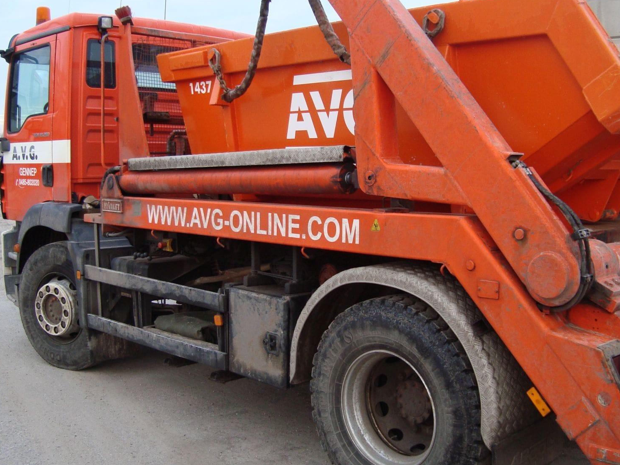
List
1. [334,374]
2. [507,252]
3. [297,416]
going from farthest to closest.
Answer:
[297,416] → [334,374] → [507,252]

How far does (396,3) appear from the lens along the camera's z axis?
10.8 feet

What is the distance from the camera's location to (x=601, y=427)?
8.48 feet

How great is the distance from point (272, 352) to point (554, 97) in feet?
6.65

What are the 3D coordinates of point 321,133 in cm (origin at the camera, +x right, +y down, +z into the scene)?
(7, -58, 397)

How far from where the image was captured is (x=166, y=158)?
4.64 meters

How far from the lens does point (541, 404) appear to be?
2.82m

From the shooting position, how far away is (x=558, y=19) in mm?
2901

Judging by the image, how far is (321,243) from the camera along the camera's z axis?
3507mm

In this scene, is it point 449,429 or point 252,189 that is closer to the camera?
point 449,429

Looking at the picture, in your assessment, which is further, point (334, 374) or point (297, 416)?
point (297, 416)

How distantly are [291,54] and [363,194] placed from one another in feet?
3.11

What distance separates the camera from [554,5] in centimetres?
291

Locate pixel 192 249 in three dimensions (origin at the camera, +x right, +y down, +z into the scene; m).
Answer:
(-0.88, 0.12, 5.12)

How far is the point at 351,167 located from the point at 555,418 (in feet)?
5.05

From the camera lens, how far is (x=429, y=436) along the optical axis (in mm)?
3370

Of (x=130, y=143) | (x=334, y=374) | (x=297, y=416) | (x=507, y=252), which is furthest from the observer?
(x=130, y=143)

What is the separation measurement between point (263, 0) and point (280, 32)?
211 mm

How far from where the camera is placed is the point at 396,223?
3146 millimetres

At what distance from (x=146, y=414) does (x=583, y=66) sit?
352cm

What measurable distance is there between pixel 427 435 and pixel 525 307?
39.6 inches

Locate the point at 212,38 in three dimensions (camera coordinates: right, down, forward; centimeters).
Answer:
(-89, -176, 617)

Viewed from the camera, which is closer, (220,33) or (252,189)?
(252,189)
